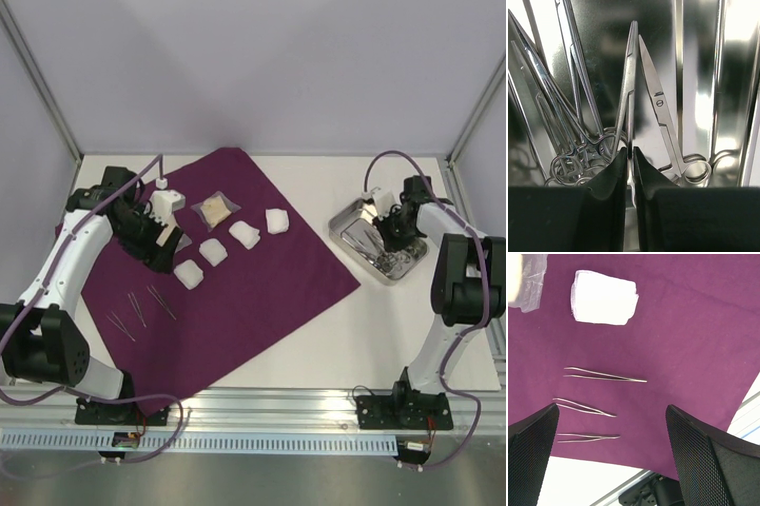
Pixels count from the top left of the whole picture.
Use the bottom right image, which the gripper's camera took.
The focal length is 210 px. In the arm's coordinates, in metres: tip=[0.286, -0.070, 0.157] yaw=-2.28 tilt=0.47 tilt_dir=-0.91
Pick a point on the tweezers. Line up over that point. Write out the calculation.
Tweezers: at (604, 375)
Spot straight below the gripper: (602, 355)
Error right in the image ≈ 0.003 m
Error up in the image ≈ -0.030 m
Image right, in the arm's axes = (cos(yaw), sin(yaw)) = (cos(-2.28), sin(-2.28)) = (-0.651, -0.759)
Image up, in the arm's axes = (-sin(yaw), cos(yaw)) = (0.759, -0.651)
Move = error right × image right + error up × image up = 0.003 × (-0.651, -0.759) + (-0.030) × (0.759, -0.651) = (-0.025, 0.017) m
Goal = tip + move = (0.286, -0.070) + (-0.025, 0.017) = (0.261, -0.053) m
Length of the move = √((-0.025)² + 0.017²) = 0.030 m
Lined up before the move (within 0.02 m)? 0.030 ≥ 0.02, so no
